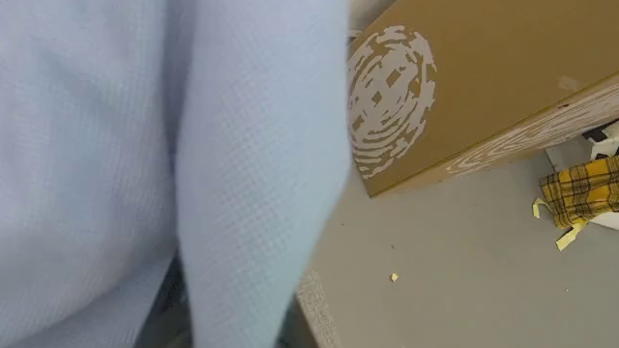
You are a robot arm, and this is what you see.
Of the spot at [599, 146] and the spot at [539, 109], the more distant from the viewpoint is the spot at [599, 146].
Looking through the camera, the spot at [434, 308] is about 88 cm away.
The camera's distance to the spot at [398, 60] comes out to 77 cm.
The nearer to the camera, of the spot at [587, 92] and the spot at [568, 275], is the spot at [587, 92].
The range from the camera to the spot at [393, 186] is 83 cm.
Measured point to point, the spot at [398, 60] and the spot at [599, 146] are 66 cm apart.
